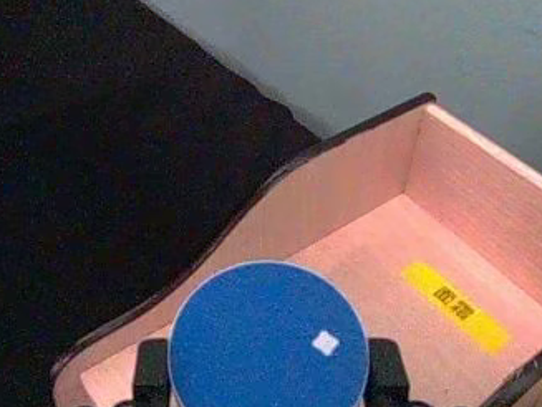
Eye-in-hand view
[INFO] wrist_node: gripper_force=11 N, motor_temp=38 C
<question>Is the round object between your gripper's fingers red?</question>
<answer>No, it is blue.</answer>
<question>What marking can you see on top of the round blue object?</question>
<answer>a small white square</answer>
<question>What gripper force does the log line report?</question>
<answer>11 N</answer>
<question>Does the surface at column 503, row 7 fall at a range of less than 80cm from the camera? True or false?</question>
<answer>True.</answer>
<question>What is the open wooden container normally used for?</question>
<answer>holding or storing things</answer>
